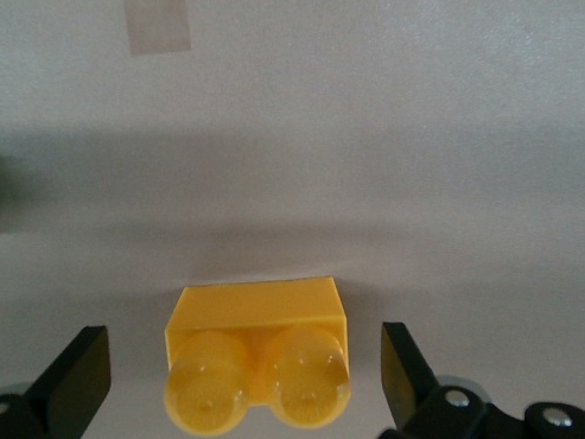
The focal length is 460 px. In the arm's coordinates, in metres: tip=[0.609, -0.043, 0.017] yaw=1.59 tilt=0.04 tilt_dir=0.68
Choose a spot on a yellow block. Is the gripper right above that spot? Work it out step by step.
Yellow block: at (256, 354)
Going straight down, the gripper lands at: (247, 333)
Error right in the image: about 0.004 m
Error up in the image: about -0.003 m
Image right, in the arm's axes = (cos(yaw), sin(yaw)) = (cos(1.59), sin(1.59)) = (-0.019, 1.000)
Image up, in the arm's axes = (-sin(yaw), cos(yaw)) = (-1.000, -0.019)
Move = error right * image right + error up * image up = 0.004 * (-0.019, 1.000) + (-0.003) * (-1.000, -0.019) = (0.003, 0.004) m
Goal = tip + move = (0.609, -0.043) + (0.003, 0.004) = (0.612, -0.039) m
Distance to move = sqrt(0.003^2 + 0.004^2) = 0.005 m
Lined up (within 0.02 m)? 0.005 < 0.02, so yes
